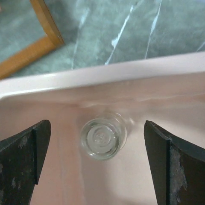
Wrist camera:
Question: Q: how far are the fingertips from the pink plastic tub at x=112, y=70, in centimeters?
Answer: Around 5.3 cm, I'd say.

